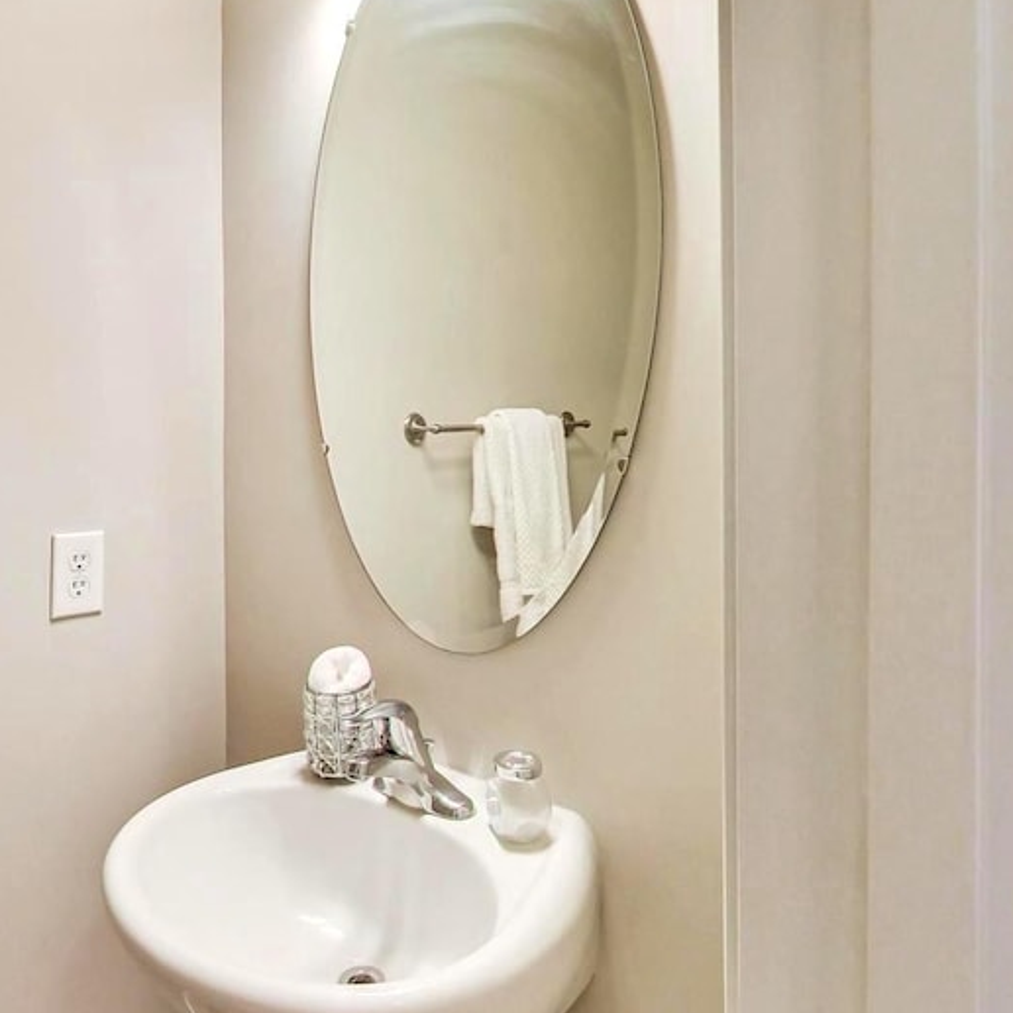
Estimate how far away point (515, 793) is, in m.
0.989
